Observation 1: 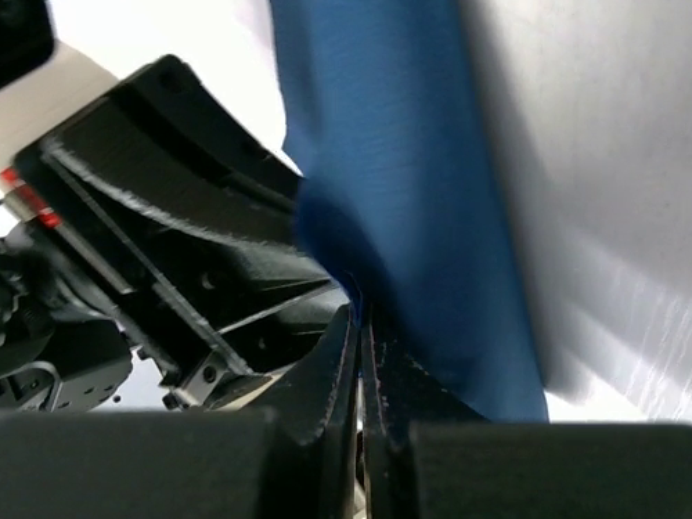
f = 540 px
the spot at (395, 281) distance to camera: 124 mm
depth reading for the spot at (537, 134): 105 mm
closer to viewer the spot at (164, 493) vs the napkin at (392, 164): the spot at (164, 493)
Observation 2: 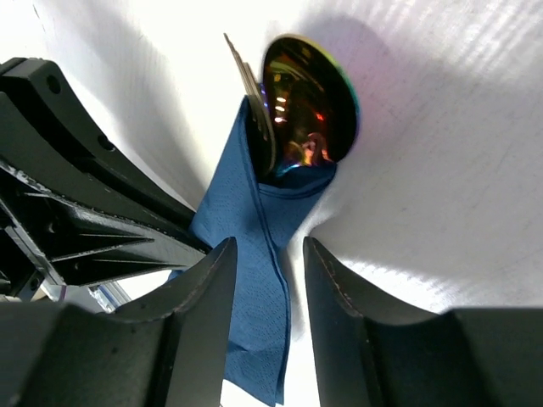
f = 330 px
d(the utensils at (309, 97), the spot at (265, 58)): 23 mm
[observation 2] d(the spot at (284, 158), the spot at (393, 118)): 43 mm
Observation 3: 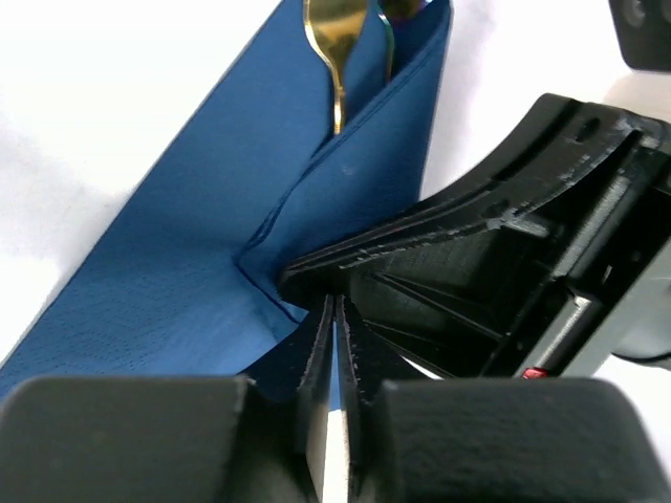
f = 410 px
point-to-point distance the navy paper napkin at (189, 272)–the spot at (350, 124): 75 mm
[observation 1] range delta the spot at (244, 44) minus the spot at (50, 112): 100 mm
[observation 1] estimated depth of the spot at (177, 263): 172 mm
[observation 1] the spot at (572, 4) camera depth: 81 mm
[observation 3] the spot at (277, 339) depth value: 178 mm
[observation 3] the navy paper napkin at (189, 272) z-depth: 136 mm
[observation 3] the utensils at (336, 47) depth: 128 mm
